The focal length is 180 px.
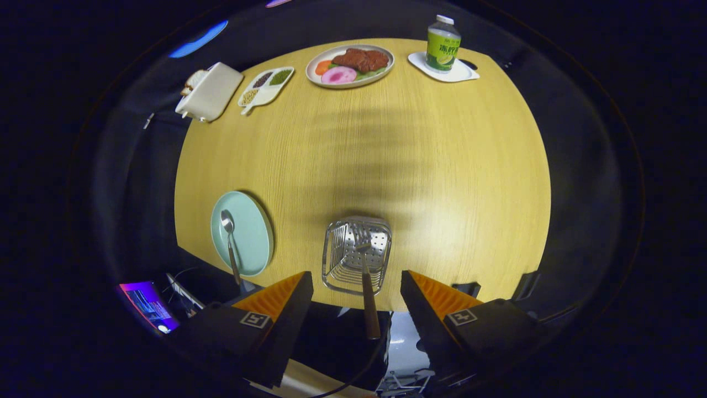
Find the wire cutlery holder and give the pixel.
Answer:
(355,254)

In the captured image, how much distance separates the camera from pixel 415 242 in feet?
0.898

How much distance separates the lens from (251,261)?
1.122 feet

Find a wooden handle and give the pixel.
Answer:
(369, 298)

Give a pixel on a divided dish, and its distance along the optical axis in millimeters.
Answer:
(265,85), 340 millimeters

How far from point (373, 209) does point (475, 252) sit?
0.197m

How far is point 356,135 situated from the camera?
0.298m

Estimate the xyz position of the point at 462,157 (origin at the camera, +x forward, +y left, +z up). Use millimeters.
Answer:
(256, -175, 94)

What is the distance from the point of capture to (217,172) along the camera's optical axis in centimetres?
37.5

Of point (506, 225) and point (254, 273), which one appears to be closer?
point (506, 225)

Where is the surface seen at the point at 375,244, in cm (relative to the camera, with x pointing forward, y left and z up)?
(27.5, -2.8, -6.7)

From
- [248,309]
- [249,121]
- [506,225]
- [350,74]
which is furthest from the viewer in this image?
[249,121]

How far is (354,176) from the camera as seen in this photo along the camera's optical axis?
0.298 meters

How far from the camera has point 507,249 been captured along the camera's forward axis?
236 millimetres

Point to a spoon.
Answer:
(230, 238)

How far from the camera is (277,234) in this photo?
33.2 cm

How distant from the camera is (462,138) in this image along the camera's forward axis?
0.255 metres

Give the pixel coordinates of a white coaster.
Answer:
(462, 72)

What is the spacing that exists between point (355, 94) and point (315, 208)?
0.271 metres

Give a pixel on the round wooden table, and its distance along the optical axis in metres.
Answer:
[442, 166], 0.265 metres

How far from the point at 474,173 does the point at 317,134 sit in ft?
0.971

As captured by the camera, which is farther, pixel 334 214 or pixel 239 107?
pixel 239 107

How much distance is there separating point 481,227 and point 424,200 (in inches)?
4.53
